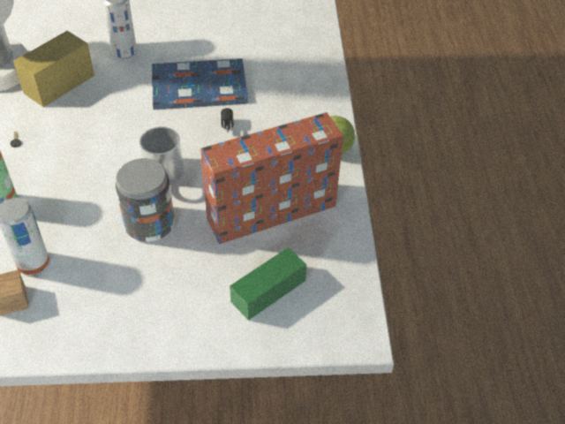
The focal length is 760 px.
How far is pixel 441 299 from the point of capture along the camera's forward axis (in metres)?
2.121

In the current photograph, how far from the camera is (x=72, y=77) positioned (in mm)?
1497

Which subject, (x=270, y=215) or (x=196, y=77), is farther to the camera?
(x=196, y=77)

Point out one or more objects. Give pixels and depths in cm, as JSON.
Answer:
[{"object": "book", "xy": [199, 84], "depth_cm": 151.2}, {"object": "block", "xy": [267, 283], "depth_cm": 116.1}, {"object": "can", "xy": [23, 236], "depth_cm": 114.3}]

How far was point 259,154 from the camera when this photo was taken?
45.85 inches

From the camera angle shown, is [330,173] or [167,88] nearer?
[330,173]

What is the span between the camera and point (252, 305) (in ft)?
3.767

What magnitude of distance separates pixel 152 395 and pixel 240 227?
83.3 cm

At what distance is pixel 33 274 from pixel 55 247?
2.47 inches

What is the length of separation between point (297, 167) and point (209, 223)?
0.191 meters

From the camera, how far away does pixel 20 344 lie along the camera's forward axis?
1.135m

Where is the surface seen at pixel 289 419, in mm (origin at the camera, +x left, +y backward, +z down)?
(-16, -1881, 513)

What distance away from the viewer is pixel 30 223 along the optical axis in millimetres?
1140

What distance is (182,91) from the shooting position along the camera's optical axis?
149.7cm

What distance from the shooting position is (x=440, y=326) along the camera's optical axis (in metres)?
2.064

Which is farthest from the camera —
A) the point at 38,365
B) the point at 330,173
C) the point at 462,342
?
the point at 462,342

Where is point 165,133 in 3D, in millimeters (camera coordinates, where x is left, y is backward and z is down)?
(208, -1347, -139)

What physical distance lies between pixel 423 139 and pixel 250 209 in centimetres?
142.9
